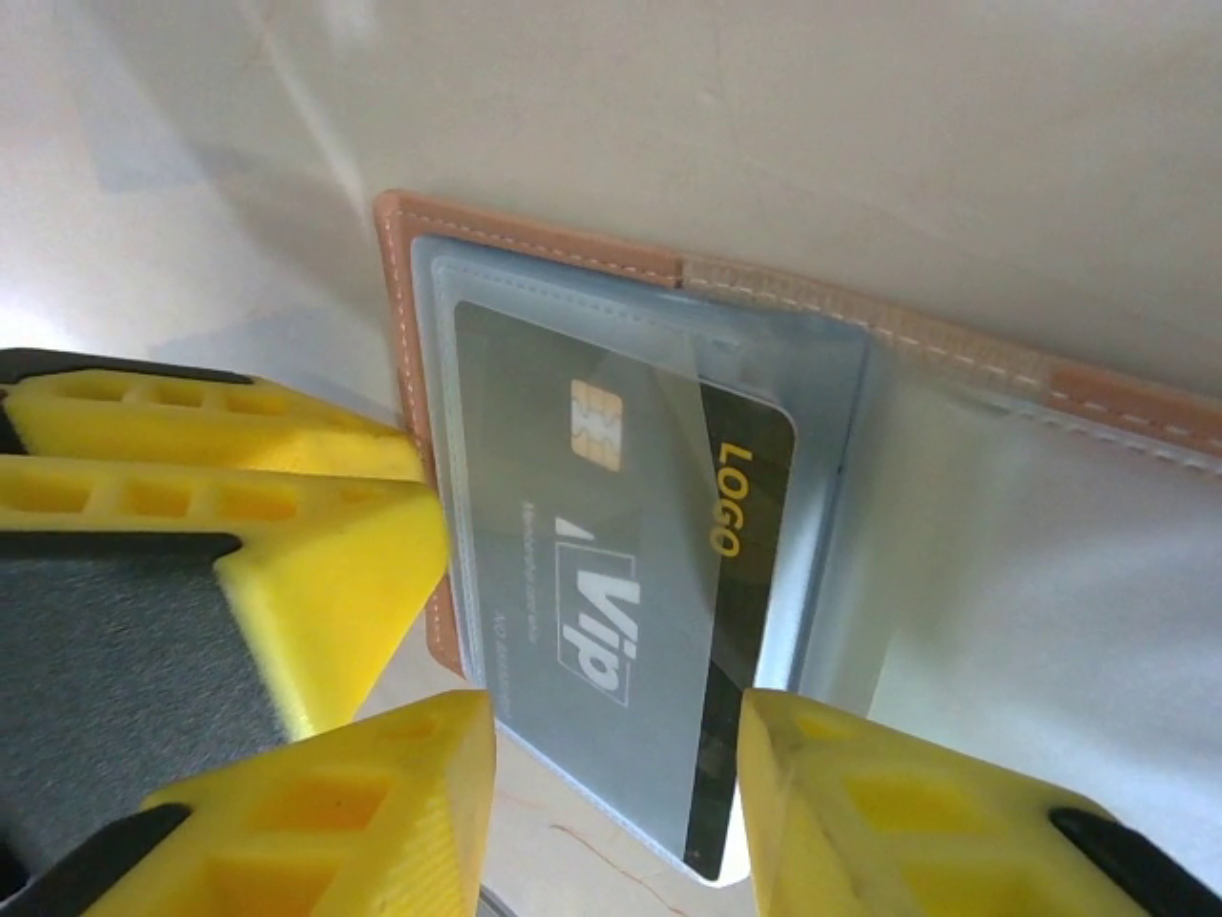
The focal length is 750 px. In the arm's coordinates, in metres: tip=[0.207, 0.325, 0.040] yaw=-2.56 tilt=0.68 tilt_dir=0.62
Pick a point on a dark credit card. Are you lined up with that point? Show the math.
Dark credit card: pixel (736, 574)
Spot straight below the gripper: (695, 652)
Gap right in the image ≈ 0.005 m
Gap up in the image ≈ 0.016 m
Image right, in the arm's axes = (cos(yaw), sin(yaw)) = (cos(-2.56), sin(-2.56)) = (-0.836, -0.549)
Image up, in the arm's axes = (-sin(yaw), cos(yaw)) = (0.549, -0.836)
Move = gap right · image right + gap up · image up = 0.005 · (-0.836, -0.549) + 0.016 · (0.549, -0.836) = (0.005, -0.016) m
Target = tip + move = (0.207, 0.325) + (0.005, -0.016) = (0.212, 0.309) m
Distance to move = √(0.005² + (-0.016)²) = 0.017 m
Lined up (within 0.02 m)? 0.017 < 0.02, so yes
